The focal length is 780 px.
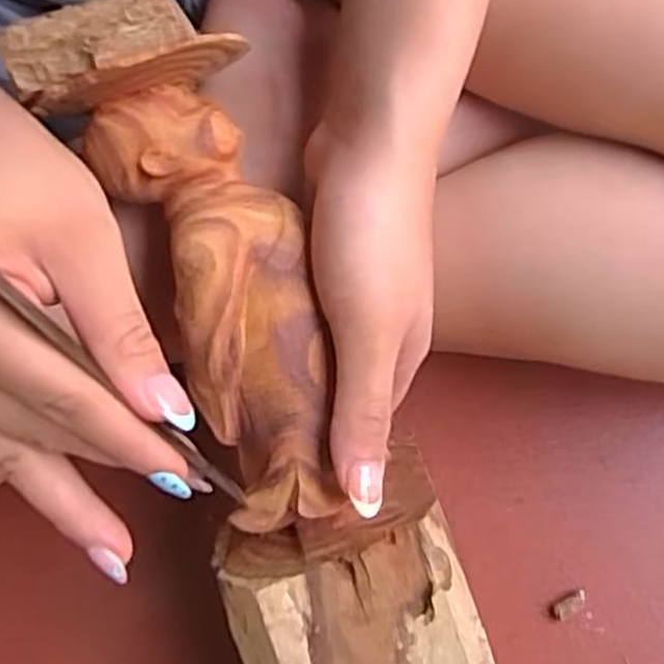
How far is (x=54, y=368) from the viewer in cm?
21.7

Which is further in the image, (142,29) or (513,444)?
(513,444)

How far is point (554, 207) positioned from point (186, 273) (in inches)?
5.47

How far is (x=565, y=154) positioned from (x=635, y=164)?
0.027 meters

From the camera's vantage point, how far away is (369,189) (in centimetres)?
24.9

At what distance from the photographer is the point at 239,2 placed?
320 mm

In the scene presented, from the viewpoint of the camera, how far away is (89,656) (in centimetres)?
38.2

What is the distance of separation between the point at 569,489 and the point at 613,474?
22mm

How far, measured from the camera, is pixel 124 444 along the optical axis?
23.3 cm

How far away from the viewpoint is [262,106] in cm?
31.7

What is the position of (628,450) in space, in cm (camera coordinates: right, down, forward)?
(14.4, 5.6, 37.8)

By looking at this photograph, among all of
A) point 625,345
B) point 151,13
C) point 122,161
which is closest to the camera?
point 151,13

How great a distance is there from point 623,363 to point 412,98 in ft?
0.443

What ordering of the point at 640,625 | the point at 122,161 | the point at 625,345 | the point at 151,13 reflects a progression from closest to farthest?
the point at 151,13, the point at 122,161, the point at 625,345, the point at 640,625

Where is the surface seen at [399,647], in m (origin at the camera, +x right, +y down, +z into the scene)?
(0.024, 0.104, 0.273)

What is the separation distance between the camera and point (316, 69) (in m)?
0.318

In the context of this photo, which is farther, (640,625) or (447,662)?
(640,625)

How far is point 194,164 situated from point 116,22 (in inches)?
2.00

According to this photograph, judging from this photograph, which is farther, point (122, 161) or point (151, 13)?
point (122, 161)

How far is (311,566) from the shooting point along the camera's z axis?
0.877 ft

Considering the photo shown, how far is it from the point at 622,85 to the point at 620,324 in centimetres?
8.9

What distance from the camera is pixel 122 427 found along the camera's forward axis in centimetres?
23.1

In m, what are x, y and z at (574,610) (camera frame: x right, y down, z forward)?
(0.112, 0.125, 0.366)
